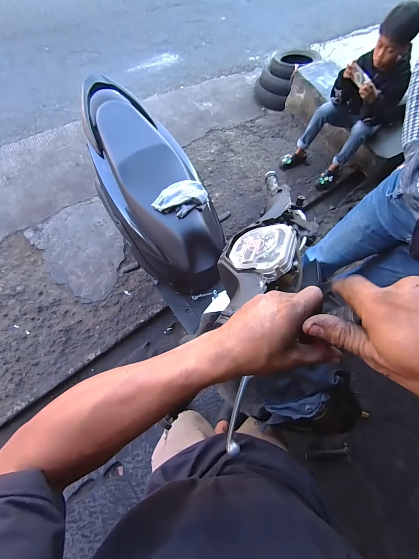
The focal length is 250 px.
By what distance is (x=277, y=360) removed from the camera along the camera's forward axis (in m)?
0.248

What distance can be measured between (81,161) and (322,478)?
2484mm

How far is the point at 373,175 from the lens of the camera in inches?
67.06

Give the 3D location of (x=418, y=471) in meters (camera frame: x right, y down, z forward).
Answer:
(0.908, 0.834, 1.067)

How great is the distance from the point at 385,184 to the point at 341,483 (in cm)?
123.2

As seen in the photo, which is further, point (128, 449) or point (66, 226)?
point (66, 226)

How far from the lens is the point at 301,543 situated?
0.823 ft

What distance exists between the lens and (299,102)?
197.3 cm

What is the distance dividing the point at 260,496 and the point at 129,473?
1.070 meters

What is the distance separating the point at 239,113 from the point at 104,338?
7.259 ft

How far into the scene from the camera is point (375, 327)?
17.5 cm

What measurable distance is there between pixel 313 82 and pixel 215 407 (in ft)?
7.614

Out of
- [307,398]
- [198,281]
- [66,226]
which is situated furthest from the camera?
[66,226]

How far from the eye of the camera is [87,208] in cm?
169.4

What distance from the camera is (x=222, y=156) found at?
194.5cm

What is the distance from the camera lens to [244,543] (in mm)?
243

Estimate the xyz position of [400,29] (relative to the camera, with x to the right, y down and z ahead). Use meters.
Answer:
(0.918, -1.201, 1.182)

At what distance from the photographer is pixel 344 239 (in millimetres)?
881

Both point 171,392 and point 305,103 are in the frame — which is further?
point 305,103

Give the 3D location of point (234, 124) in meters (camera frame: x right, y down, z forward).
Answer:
(0.217, -1.347, 2.145)

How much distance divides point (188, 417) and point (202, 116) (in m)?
2.364

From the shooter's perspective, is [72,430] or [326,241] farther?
[326,241]

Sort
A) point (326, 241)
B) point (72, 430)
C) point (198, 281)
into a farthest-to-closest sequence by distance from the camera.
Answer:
point (198, 281) → point (326, 241) → point (72, 430)
